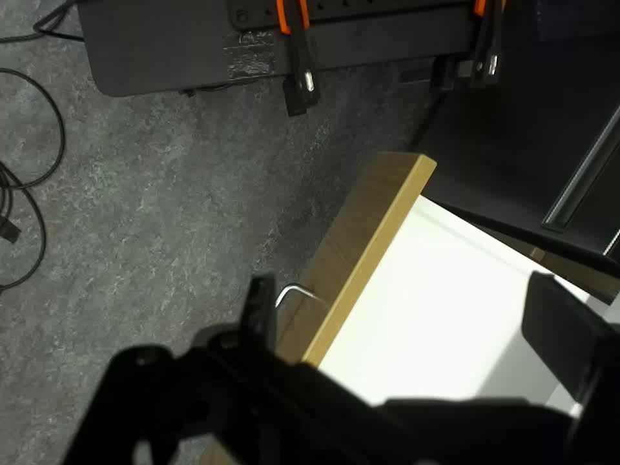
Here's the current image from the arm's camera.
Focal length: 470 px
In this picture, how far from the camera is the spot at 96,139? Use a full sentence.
Seen from the camera, the spot at 96,139 lies at a depth of 116.2 cm.
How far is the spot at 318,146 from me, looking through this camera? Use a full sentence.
From the lens, the spot at 318,146 is about 124.2 cm away.
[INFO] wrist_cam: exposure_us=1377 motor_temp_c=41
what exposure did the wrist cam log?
The wrist cam logged an exposure of 1377 microseconds.
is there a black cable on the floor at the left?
Yes, a black cable is lying on the floor there.
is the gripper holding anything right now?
No, its jaws are spread apart and nothing looks gripped between them.
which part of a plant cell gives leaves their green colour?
The chloroplasts
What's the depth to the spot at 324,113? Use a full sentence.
The spot at 324,113 lies at roughly 122.8 cm from the camera.
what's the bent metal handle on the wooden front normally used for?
It's used to pull the drawer open or push it shut.
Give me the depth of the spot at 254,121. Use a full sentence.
The spot at 254,121 appears at a camera distance of 120.7 cm.
